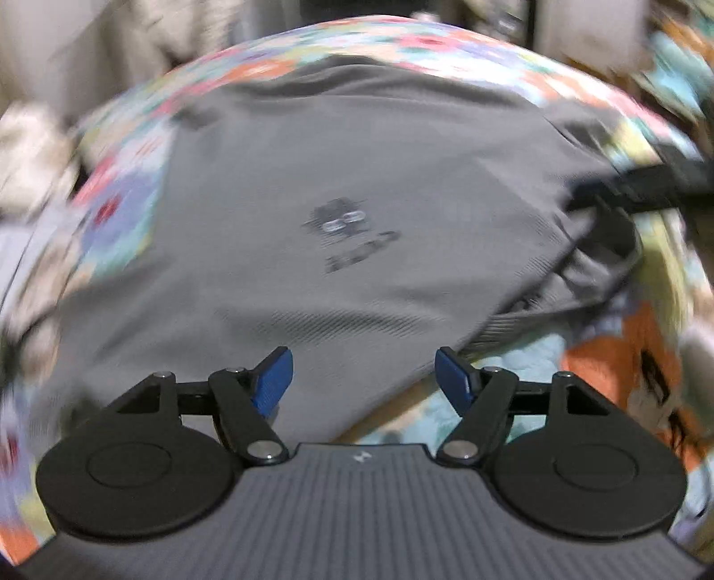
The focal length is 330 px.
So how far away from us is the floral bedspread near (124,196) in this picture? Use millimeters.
352
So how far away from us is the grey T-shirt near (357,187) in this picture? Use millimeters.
293
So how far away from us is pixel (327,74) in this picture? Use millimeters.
440
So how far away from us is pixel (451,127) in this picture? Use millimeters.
346
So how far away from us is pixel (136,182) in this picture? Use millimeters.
368
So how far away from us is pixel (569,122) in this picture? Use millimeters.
358
